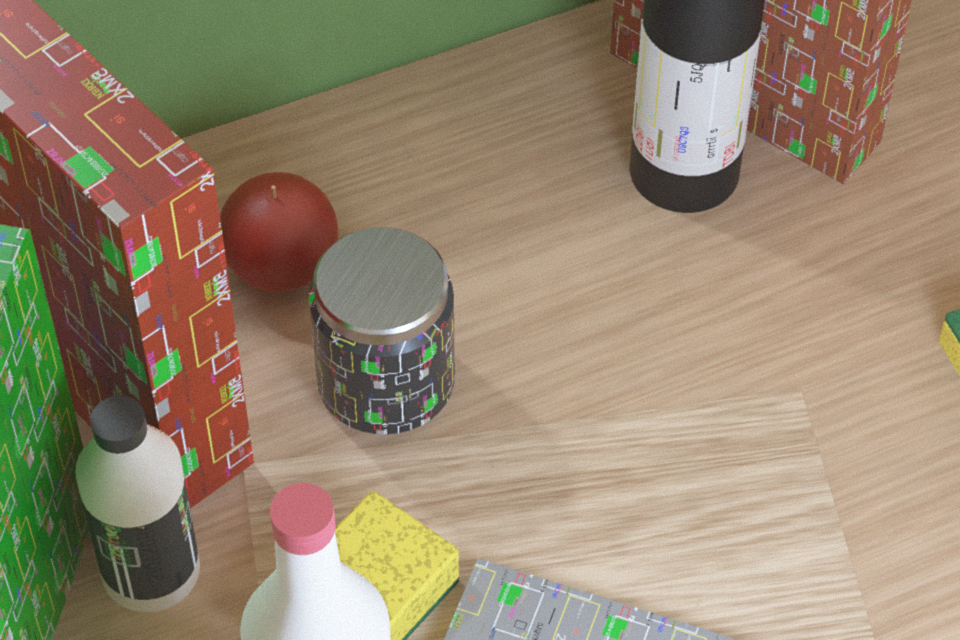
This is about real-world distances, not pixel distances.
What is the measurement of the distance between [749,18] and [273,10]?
0.330 metres

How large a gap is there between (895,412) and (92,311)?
51.6 centimetres

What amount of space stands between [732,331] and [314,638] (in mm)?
477

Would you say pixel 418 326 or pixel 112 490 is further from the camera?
pixel 418 326

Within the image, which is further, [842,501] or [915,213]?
[915,213]

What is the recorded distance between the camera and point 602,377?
60.01 inches

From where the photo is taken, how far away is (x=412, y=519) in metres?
1.416

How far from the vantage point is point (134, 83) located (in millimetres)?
1583

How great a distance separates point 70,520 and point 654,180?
457 millimetres

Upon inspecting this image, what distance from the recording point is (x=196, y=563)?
1427mm

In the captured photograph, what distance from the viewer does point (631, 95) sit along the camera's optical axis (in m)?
1.665

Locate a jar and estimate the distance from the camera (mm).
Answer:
(383, 330), 1409 mm

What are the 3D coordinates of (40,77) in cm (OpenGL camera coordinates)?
(-23.9, 13.2, -128.5)

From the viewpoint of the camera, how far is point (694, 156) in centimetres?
155.5

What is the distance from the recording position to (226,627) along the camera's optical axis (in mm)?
1417

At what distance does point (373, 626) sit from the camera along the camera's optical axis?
1.190 meters

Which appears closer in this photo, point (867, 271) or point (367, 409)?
point (367, 409)

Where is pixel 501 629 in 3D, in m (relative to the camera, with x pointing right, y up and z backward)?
(0.013, -0.183, -1.401)
